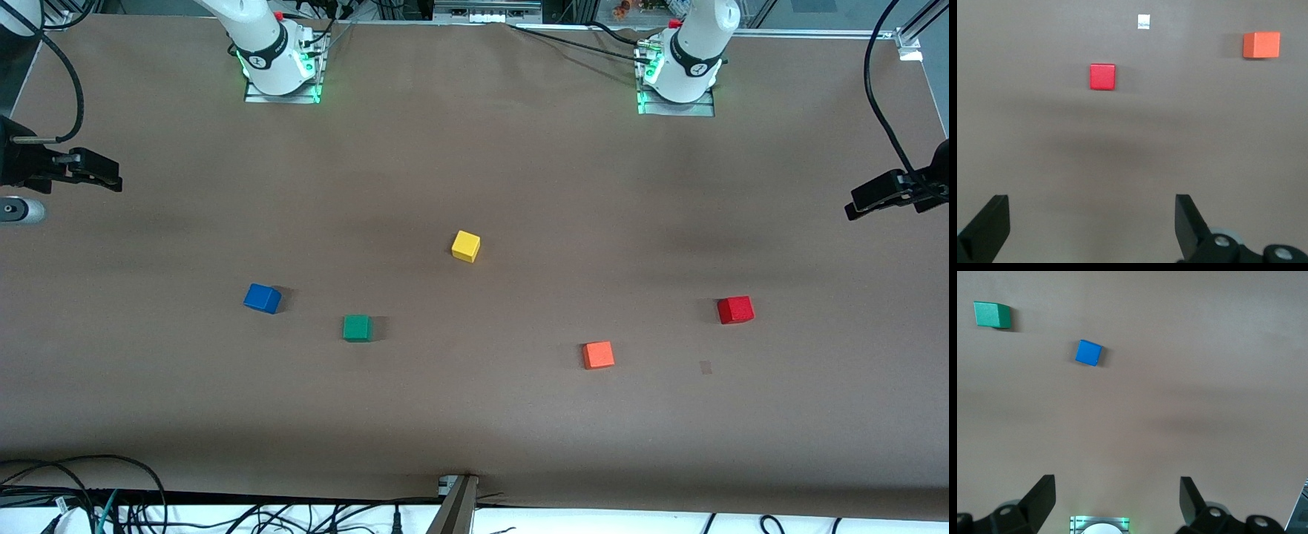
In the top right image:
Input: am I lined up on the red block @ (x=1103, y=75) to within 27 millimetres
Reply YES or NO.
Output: NO.
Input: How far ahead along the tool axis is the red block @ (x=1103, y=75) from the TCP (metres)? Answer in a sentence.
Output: Ignoring sideways offset, the red block @ (x=1103, y=75) is ahead of the fingertips along the tool axis by 0.403 metres.
